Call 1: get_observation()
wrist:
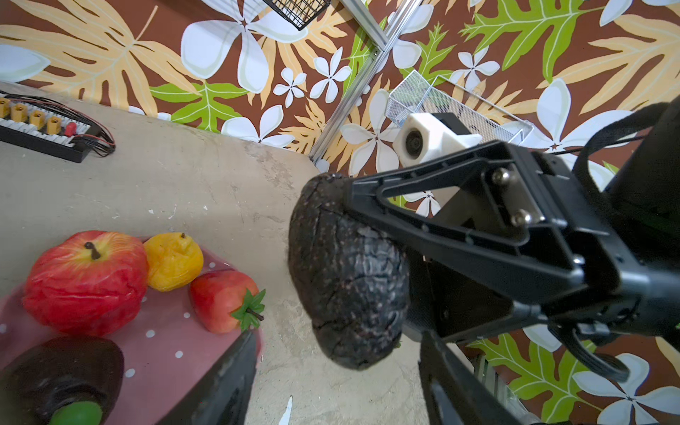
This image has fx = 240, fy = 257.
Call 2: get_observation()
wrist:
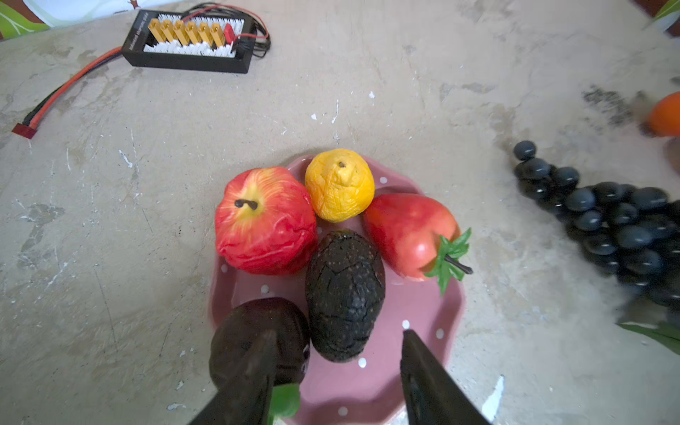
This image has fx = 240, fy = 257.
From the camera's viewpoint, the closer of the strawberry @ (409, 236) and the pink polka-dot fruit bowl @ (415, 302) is the strawberry.
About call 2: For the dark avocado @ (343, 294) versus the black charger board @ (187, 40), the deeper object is the black charger board.
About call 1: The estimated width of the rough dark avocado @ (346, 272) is 4.6 cm.
